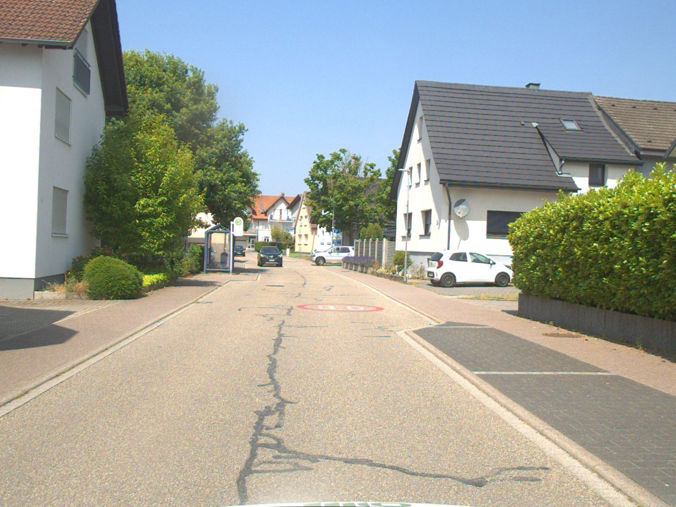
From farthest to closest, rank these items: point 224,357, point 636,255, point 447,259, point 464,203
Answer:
point 464,203, point 447,259, point 636,255, point 224,357

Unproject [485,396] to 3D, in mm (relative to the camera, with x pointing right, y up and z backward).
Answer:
(1617, -1493, -7544)

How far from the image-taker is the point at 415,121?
3671 centimetres

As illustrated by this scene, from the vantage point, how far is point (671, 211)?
390 inches

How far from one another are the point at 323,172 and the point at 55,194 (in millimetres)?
47557

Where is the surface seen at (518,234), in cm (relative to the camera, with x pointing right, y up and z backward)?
(436, 44, -1659)

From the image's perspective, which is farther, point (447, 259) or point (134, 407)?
point (447, 259)

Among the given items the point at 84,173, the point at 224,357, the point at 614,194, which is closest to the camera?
the point at 224,357

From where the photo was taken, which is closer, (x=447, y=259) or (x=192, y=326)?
(x=192, y=326)

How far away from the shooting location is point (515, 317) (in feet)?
53.3

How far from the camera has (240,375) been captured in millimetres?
8351

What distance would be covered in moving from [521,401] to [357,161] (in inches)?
2432

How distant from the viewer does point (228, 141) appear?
124 ft

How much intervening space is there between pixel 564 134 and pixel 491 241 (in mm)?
6922

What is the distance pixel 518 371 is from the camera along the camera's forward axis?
346 inches

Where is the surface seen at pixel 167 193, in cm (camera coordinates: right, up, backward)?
(-594, 200, -2371)

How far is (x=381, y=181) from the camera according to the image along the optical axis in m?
65.9

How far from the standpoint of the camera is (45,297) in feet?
58.9

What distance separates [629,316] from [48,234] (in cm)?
1501

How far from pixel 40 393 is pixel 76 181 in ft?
53.4

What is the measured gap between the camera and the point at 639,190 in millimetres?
11402

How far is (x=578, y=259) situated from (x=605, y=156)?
2113 cm
